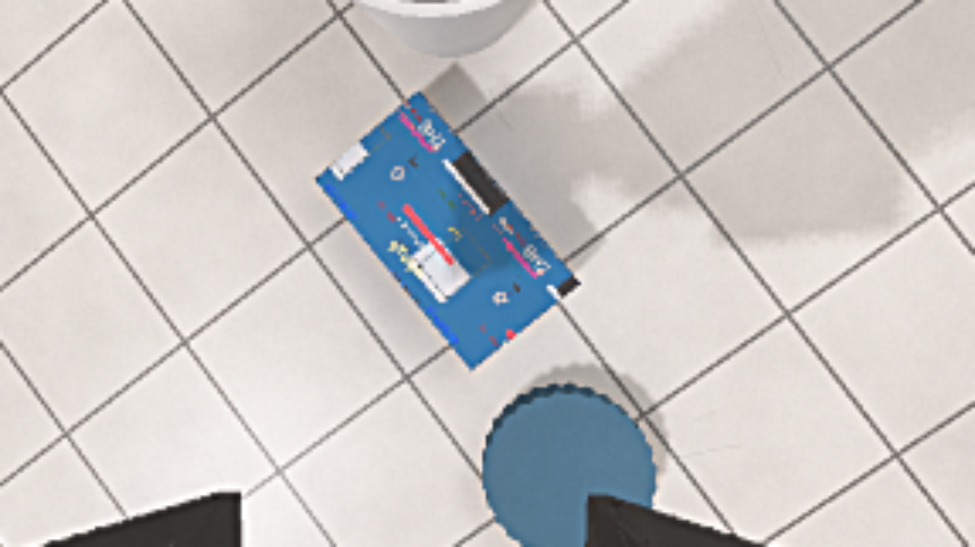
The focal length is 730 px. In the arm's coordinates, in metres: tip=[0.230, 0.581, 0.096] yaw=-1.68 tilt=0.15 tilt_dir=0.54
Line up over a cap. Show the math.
Cap: pixel (562, 463)
Where the gripper would land: (443, 390)
Gap right in the picture ≈ 0.040 m
Gap up in the picture ≈ -0.020 m
Picture right, in the arm's axes = (cos(yaw), sin(yaw)) = (cos(-1.68), sin(-1.68)) = (-0.109, -0.994)
Picture up, in the arm's axes = (-sin(yaw), cos(yaw)) = (0.994, -0.109)
Move = gap right · picture right + gap up · picture up = 0.040 · (-0.109, -0.994) + (-0.020) · (0.994, -0.109) = (-0.024, -0.038) m
Goal = tip + move = (0.230, 0.581) + (-0.024, -0.038) = (0.206, 0.543) m
Distance to move = √((-0.024)² + (-0.038)²) = 0.045 m
Lined up before the move (within 0.02 m)? 0.045 ≥ 0.02, so no
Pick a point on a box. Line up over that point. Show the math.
Box: pixel (446, 232)
Where the gripper would land: (443, 390)
Gap right in the picture ≈ 0.002 m
Gap up in the picture ≈ 0.057 m
Picture right, in the arm's axes = (cos(yaw), sin(yaw)) = (cos(-1.68), sin(-1.68)) = (-0.109, -0.994)
Picture up, in the arm's axes = (-sin(yaw), cos(yaw)) = (0.994, -0.109)
Move = gap right · picture right + gap up · picture up = 0.002 · (-0.109, -0.994) + 0.057 · (0.994, -0.109) = (0.056, -0.008) m
Goal = tip + move = (0.230, 0.581) + (0.056, -0.008) = (0.286, 0.573) m
Distance to move = √(0.056² + (-0.008)²) = 0.057 m
Lined up before the move (within 0.02 m)? 0.057 ≥ 0.02, so no
